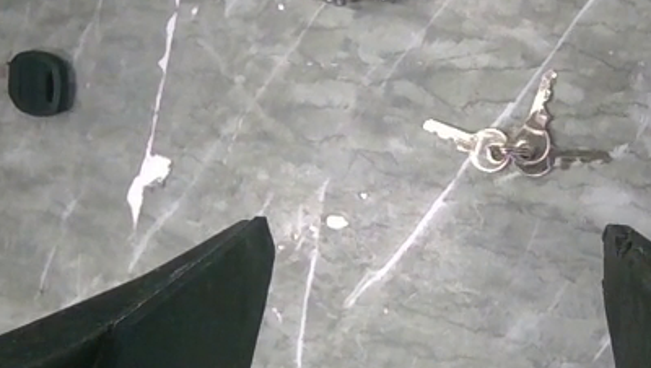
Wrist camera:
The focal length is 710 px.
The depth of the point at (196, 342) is 115 millimeters.
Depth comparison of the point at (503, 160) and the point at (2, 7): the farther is the point at (2, 7).
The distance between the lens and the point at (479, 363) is 257 millimeters.
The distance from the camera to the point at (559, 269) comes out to 238 millimeters.
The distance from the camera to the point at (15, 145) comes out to 328 millimeters.
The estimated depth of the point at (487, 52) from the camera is 235 millimeters.
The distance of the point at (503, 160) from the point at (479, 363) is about 76 millimeters.
